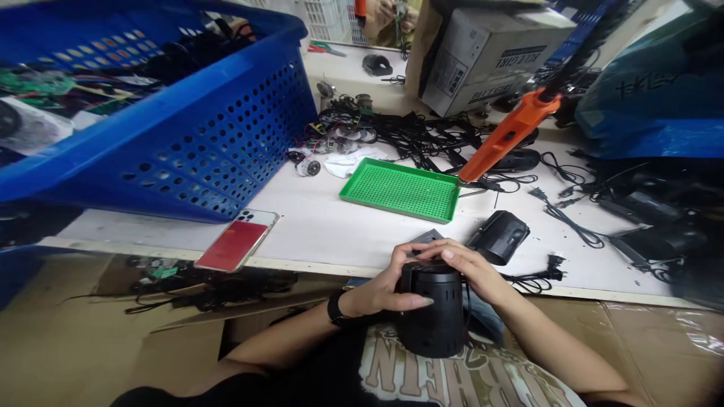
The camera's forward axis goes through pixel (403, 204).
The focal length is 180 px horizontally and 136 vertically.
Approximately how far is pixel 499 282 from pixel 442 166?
13.91 inches

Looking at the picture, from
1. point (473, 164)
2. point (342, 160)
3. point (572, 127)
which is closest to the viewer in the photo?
point (473, 164)

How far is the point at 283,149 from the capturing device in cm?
40.9

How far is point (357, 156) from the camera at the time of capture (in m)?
0.452

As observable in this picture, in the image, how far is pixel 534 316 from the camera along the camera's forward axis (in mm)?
231

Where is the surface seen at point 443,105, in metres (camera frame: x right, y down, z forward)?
(0.118, -0.390, 0.539)

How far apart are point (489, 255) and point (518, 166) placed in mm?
303

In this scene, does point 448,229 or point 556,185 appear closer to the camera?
point 448,229

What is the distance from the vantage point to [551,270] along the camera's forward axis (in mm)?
352

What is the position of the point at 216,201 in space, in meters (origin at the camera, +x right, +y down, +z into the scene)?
(-0.318, -0.010, 0.308)

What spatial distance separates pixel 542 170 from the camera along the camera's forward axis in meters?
0.501

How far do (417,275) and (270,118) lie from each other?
17.00 inches

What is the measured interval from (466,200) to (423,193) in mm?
107

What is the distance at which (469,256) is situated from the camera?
248 millimetres

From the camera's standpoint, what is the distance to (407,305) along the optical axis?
194 mm

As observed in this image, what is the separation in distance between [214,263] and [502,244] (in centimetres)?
50.6

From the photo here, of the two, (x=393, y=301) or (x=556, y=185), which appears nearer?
(x=393, y=301)

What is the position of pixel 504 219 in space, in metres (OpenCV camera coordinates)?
(0.189, 0.035, 0.341)

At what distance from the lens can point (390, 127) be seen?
51.6cm

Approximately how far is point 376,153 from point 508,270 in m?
0.452

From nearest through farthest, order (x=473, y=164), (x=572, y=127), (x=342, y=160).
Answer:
(x=473, y=164)
(x=342, y=160)
(x=572, y=127)

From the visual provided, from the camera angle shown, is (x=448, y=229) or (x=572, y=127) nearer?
(x=448, y=229)

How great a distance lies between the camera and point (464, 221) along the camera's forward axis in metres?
0.402
